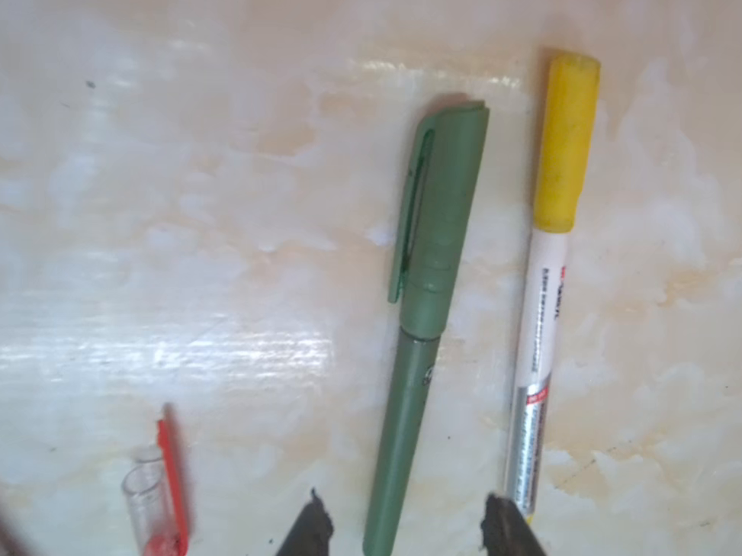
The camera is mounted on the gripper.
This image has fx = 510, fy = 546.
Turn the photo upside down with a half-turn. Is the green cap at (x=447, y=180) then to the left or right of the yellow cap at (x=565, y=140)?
right

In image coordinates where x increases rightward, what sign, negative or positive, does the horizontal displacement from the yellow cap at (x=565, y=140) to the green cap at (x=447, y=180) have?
negative

